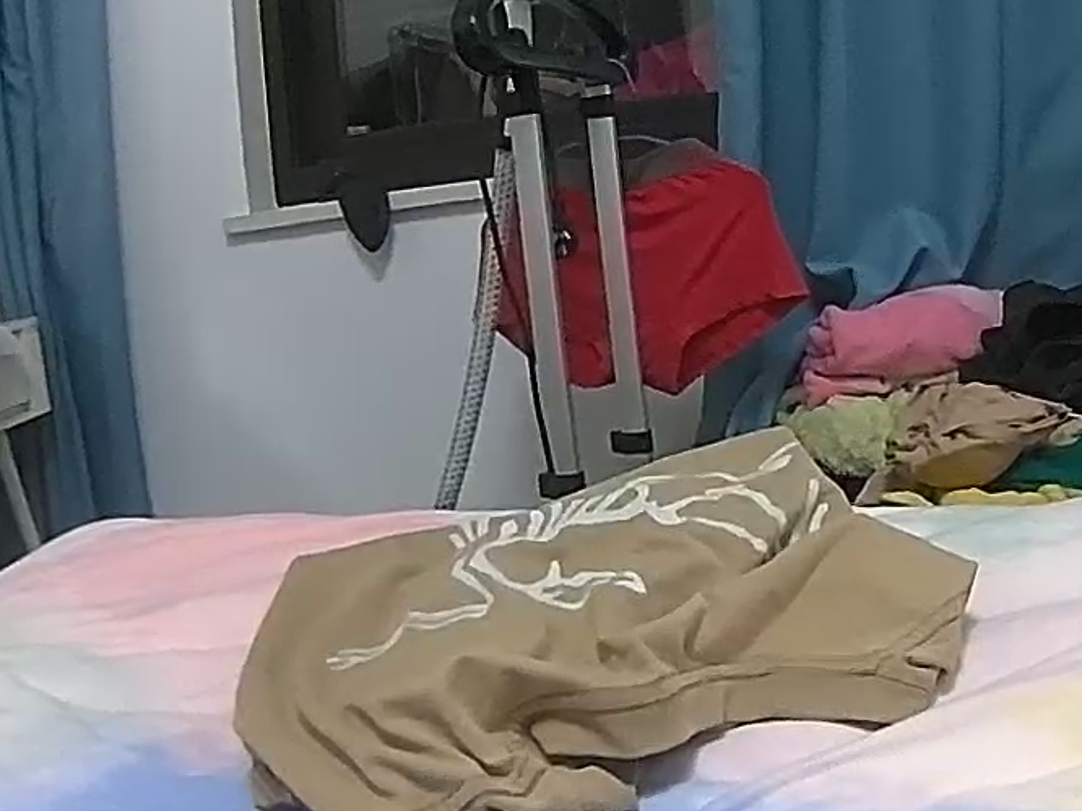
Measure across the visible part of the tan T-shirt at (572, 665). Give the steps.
True span ≈ 29.5 cm
Edge pixels: (252, 754), (962, 559)
Span in pixels = √((962 - 252)² + (754 - 559)²) = 736 px
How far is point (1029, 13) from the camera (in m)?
1.518
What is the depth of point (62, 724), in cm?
49.9
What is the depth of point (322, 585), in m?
0.516
